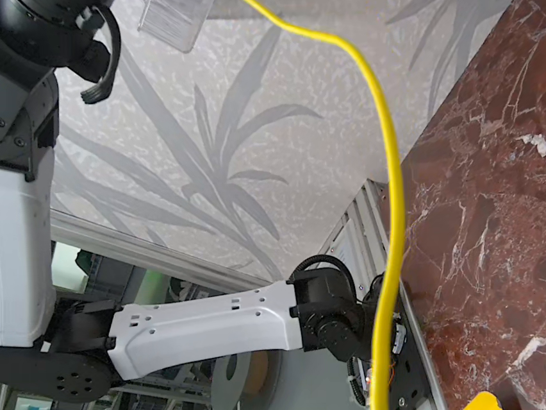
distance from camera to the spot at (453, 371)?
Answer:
42.2 cm
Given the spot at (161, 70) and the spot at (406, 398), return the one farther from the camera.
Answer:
the spot at (161, 70)
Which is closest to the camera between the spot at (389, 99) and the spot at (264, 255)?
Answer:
the spot at (389, 99)
